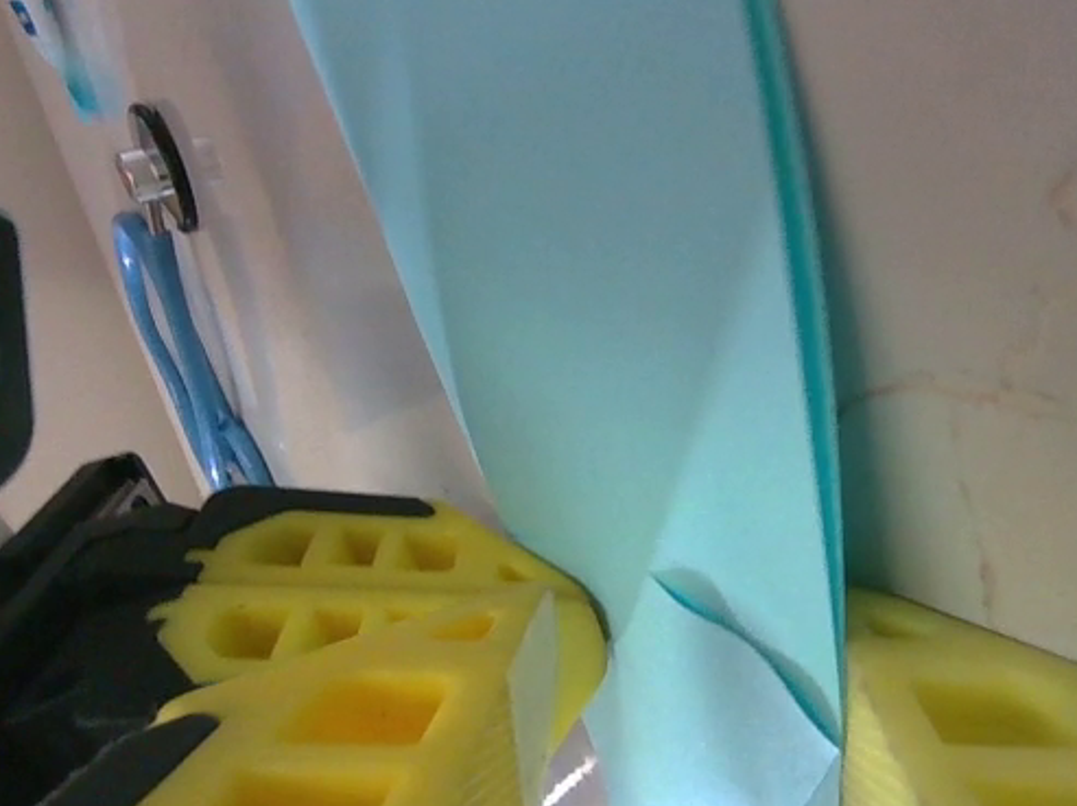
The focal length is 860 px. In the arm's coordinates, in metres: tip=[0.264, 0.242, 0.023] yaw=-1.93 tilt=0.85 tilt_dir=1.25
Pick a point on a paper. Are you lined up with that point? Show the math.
Paper: pixel (610, 232)
Where the gripper would land if lowered vertically: (742, 583)
Gap right in the image ≈ -0.026 m
Gap up in the image ≈ 0.035 m
Image right, in the arm's axes = (cos(yaw), sin(yaw)) = (cos(-1.93), sin(-1.93)) = (-0.352, -0.936)
Image up, in the arm's axes = (-sin(yaw), cos(yaw)) = (0.936, -0.352)
Move = gap right × image right + gap up × image up = -0.026 × (-0.352, -0.936) + 0.035 × (0.936, -0.352) = (0.042, 0.012) m
Goal = tip + move = (0.264, 0.242) + (0.042, 0.012) = (0.306, 0.254) m
Length of the move = √(0.042² + 0.012²) = 0.044 m
Lined up (within 0.02 m)? 0.044 ≥ 0.02, so no
